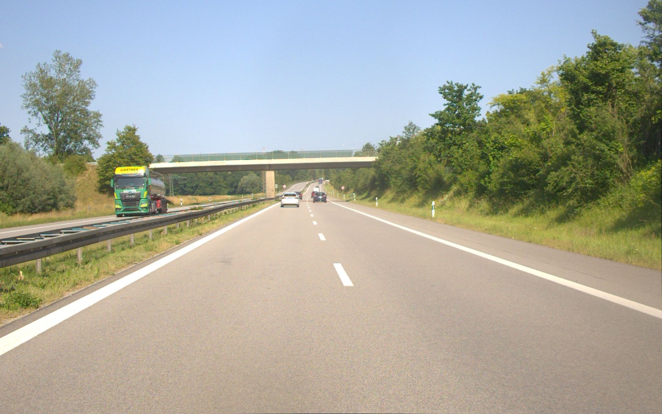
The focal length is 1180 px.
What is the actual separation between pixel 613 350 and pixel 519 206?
5090 cm

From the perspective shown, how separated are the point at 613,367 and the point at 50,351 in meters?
5.09

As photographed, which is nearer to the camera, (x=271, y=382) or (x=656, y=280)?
(x=271, y=382)

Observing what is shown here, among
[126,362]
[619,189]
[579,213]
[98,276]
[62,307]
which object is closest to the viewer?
[126,362]

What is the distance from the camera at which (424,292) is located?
1769 centimetres

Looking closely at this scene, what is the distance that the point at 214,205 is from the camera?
56.7 meters

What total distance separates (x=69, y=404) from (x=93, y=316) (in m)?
5.86

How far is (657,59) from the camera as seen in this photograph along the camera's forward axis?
168ft

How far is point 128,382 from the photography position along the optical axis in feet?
30.7

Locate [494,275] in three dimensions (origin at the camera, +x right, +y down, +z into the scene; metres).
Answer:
(2.98, 1.30, 21.28)

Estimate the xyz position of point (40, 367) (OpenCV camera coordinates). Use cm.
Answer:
(-245, 139, 1007)

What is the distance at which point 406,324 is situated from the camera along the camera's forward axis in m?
13.5

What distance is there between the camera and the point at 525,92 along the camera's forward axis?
77.4m

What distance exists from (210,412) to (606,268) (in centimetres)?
1666

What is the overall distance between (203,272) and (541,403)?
546 inches

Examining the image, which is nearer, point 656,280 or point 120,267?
point 656,280

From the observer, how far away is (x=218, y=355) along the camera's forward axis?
1086 centimetres

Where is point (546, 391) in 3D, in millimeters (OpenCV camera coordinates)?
(1656, 1427, 8980)

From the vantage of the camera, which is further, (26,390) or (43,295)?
(43,295)

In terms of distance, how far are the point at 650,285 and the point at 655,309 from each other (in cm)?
392

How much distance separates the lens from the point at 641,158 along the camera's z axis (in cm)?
4421

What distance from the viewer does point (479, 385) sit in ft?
30.4

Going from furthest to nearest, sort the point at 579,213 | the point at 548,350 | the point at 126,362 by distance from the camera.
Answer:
the point at 579,213
the point at 548,350
the point at 126,362
